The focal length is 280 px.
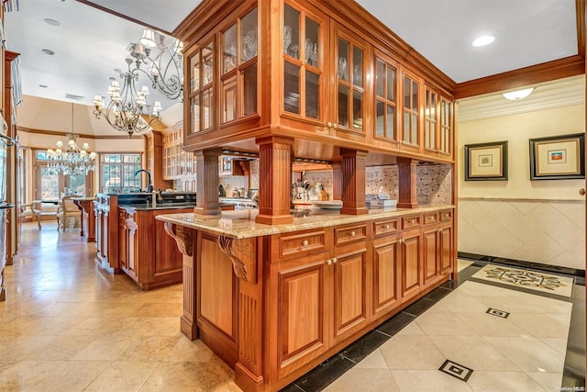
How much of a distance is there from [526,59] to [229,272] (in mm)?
3368

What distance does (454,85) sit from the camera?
331 centimetres

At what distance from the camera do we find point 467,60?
2697mm

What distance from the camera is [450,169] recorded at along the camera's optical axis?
11.5 feet

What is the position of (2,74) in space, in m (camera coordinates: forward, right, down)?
(2.97, -3.14, -1.30)

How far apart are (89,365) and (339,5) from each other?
2792mm

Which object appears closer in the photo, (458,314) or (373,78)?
(373,78)

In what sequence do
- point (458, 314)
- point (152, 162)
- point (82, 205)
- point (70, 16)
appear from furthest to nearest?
point (152, 162)
point (82, 205)
point (70, 16)
point (458, 314)

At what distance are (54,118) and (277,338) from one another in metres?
11.1

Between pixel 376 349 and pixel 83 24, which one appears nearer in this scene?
pixel 376 349

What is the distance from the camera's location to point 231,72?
164 centimetres

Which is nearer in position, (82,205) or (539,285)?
(539,285)

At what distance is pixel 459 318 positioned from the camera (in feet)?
8.14

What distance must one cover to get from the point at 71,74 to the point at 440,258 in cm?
688

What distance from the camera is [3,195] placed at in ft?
8.87

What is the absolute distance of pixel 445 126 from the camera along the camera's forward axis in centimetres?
326

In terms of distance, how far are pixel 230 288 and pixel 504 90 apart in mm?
3557

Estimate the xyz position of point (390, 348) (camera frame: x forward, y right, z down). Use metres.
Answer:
(2.00, 0.70, 1.10)

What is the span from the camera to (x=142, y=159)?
30.5ft

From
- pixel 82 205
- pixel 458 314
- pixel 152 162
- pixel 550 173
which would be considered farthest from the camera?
pixel 152 162

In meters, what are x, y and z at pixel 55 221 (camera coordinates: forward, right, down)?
(9.20, -7.94, 0.86)

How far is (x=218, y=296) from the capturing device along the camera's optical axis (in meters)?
1.85

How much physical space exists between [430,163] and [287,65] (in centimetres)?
266
